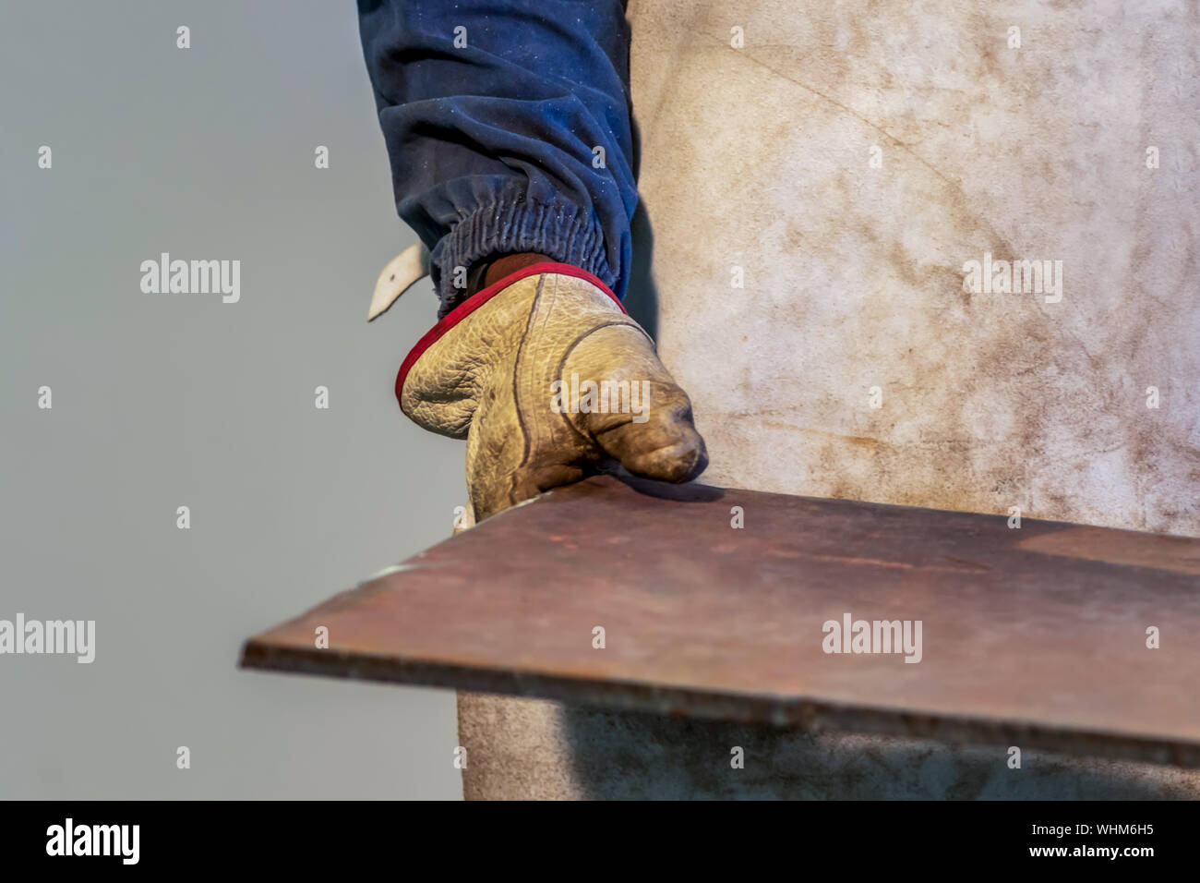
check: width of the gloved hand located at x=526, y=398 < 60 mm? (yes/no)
No.
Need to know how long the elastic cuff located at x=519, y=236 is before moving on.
91 mm.
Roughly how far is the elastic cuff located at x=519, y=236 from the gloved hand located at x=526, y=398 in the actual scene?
109 mm.
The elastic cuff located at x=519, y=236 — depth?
908 mm.
